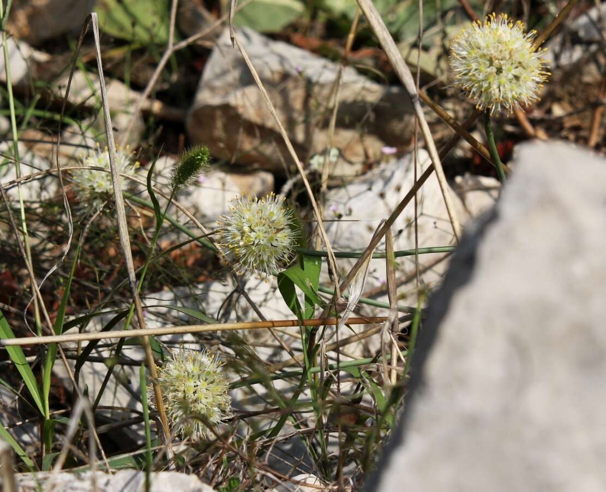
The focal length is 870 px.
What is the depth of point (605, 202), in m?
0.216
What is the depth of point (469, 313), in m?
0.216
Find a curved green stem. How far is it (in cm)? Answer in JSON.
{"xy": [494, 147], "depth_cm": 33.3}
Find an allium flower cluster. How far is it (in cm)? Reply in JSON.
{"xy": [497, 64], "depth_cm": 32.9}
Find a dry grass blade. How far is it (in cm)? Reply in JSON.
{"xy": [123, 230], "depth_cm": 31.4}
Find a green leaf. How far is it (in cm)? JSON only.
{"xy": [187, 312], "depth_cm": 31.7}
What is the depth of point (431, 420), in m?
0.219
